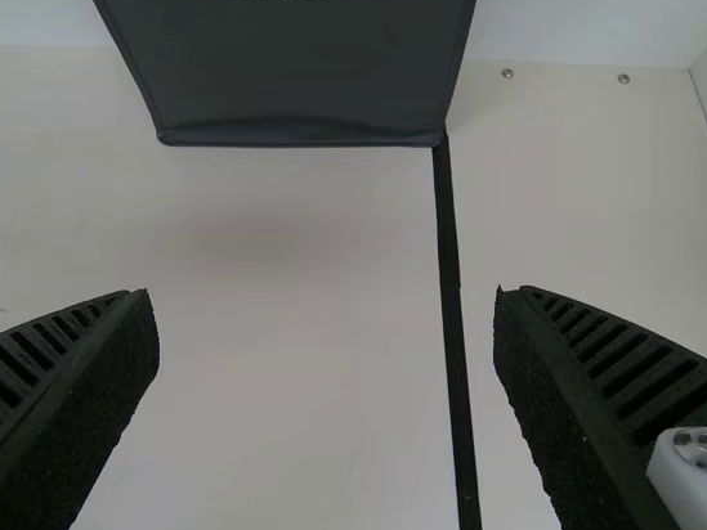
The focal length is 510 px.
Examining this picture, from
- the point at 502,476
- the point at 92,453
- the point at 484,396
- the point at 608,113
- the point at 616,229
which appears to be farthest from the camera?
the point at 608,113

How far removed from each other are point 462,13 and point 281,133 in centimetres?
21.0

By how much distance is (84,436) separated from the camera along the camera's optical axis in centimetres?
8.4

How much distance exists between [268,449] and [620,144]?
18.87 inches

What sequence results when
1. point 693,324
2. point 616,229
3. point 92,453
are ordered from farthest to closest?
point 616,229
point 693,324
point 92,453

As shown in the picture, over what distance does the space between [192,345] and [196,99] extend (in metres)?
0.23

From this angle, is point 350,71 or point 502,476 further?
point 350,71

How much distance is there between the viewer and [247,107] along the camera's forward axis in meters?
0.48

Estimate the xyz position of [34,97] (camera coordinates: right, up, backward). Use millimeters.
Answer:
(-347, 182, -550)

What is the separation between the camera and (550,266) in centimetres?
48.1

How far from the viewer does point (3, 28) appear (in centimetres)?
56.2

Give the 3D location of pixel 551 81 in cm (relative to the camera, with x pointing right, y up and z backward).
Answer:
(23.1, 21.4, -58.5)

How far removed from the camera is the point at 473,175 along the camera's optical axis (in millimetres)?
524

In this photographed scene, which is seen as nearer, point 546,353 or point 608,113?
point 546,353

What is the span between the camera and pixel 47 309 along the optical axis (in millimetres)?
449

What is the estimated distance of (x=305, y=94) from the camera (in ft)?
1.53

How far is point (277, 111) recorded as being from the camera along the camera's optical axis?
48.6cm

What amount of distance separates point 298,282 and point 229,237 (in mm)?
81

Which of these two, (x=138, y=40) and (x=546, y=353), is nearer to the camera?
(x=546, y=353)

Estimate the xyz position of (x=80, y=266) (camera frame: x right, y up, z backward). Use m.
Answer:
(-0.251, -0.002, -0.466)

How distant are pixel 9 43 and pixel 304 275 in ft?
1.48

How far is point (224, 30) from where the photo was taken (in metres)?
0.40

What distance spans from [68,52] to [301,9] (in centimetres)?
35.4
